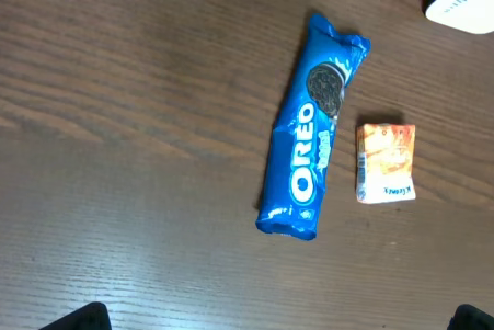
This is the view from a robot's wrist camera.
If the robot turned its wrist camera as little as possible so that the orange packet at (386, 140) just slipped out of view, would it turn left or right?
Left

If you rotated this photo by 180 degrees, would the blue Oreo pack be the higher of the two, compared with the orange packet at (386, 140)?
No

